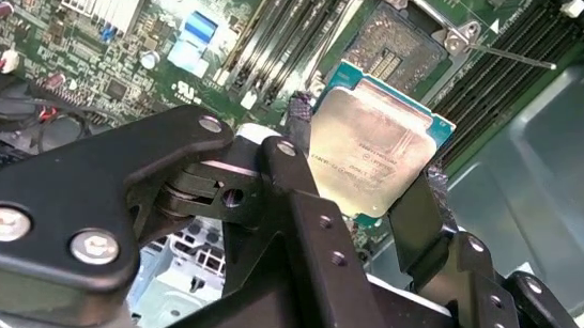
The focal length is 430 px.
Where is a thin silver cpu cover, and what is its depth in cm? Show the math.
Pixel: (372, 145)
Edges: (318, 106), (412, 181)
Apparent size = √((412 − 318)² + (181 − 106)²) = 120 px
Actual size ≈ 4.2 cm
Distance from the camera = focal length × actual size / apparent size = 430 × 4.2 / 120 = 15.1 cm
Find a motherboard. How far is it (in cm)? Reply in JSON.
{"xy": [134, 26], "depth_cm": 25.0}
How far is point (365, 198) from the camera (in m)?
0.154
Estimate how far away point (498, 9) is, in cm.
23.8
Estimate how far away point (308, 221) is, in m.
0.083
